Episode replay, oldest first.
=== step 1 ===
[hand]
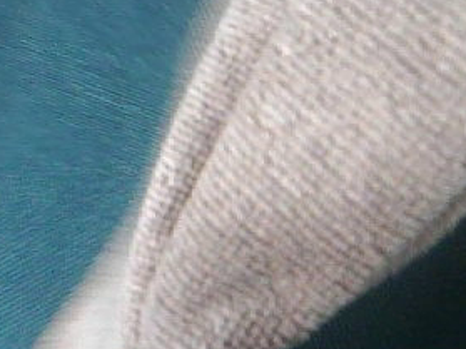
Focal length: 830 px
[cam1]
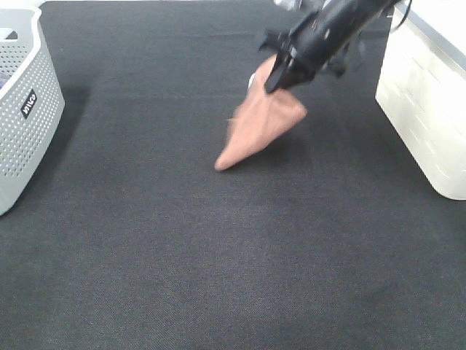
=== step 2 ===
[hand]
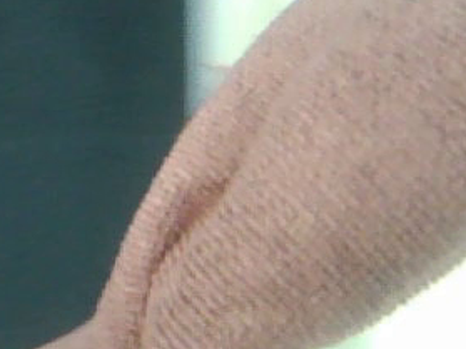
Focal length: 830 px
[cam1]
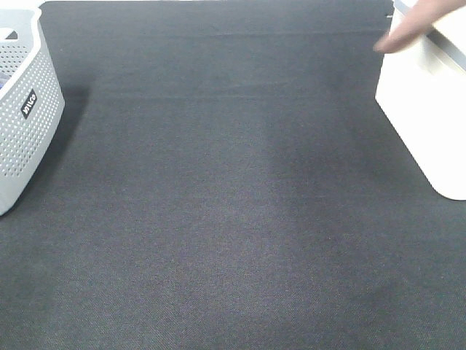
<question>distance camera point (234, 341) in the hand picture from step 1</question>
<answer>In camera coordinates, point (234, 341) in the hand picture from step 1 has a depth of 10.7 cm.</answer>
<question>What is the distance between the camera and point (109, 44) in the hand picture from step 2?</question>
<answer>Seen from the camera, point (109, 44) in the hand picture from step 2 lies at a depth of 51.8 cm.</answer>
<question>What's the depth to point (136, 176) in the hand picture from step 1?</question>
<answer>Measured from the camera, point (136, 176) in the hand picture from step 1 is 26.7 cm away.</answer>
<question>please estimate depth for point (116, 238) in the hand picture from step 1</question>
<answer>Point (116, 238) in the hand picture from step 1 sits 26.9 cm from the camera.</answer>
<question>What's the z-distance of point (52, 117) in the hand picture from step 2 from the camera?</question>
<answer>The depth at point (52, 117) in the hand picture from step 2 is 50.2 cm.</answer>
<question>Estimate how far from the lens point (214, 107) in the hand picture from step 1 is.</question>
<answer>Relative to the camera, point (214, 107) in the hand picture from step 1 sits at a depth of 11.2 cm.</answer>
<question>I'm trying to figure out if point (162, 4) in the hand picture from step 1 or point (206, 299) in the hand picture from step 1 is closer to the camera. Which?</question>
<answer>Between point (162, 4) in the hand picture from step 1 and point (206, 299) in the hand picture from step 1, the one that comes first in depth is point (206, 299) in the hand picture from step 1.</answer>
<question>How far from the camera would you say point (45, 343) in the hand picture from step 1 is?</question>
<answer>Point (45, 343) in the hand picture from step 1 is at a depth of 27.7 cm.</answer>
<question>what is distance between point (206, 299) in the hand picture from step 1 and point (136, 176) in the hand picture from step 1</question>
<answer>The Euclidean distance from point (206, 299) in the hand picture from step 1 to point (136, 176) in the hand picture from step 1 measures 16.0 cm.</answer>
